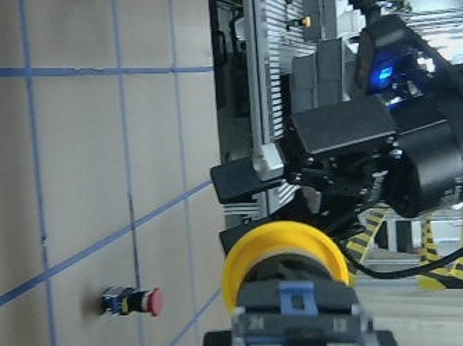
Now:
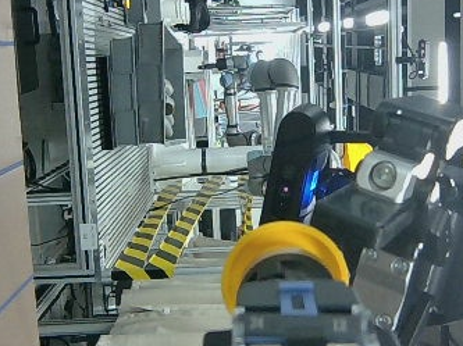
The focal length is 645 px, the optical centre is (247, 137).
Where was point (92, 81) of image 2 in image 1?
[276, 98]
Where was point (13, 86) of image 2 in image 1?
[212, 108]
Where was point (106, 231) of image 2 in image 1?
hidden
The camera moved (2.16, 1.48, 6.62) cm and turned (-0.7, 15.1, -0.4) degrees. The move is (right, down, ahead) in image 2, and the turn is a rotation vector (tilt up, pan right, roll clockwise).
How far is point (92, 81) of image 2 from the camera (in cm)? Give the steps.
Same point in image 1: (276, 98)
Lens distortion: small
With the camera's turn undone = (276, 98) rotated by (0.7, -15.1, 0.4) degrees = (104, 89)
Shift in x = 104 - 92 = 12 px
Pixels from centre = 104 - 247 = -143 px
Depth = (focal length · move right - pixels from centre · move ahead) / shift = (645 · 2.16 - (-143) · 6.62) / 12 = (1393.2 - (-946.66)) / 12 = 2339.86 / 12 = 195.0 cm
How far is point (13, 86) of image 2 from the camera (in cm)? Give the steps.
Same point in image 1: (212, 108)
Lens distortion: small
With the camera's turn undone = (212, 108) rotated by (0.7, -15.1, 0.4) degrees = (35, 97)
Shift in x = 35 - 13 = 22 px
Pixels from centre = 35 - 247 = -212 px
Depth = (focal length · move right - pixels from centre · move ahead) / shift = (645 · 2.16 - (-212) · 6.62) / 22 = (1393.2 - (-1403.44)) / 22 = 2796.64 / 22 = 127.1 cm
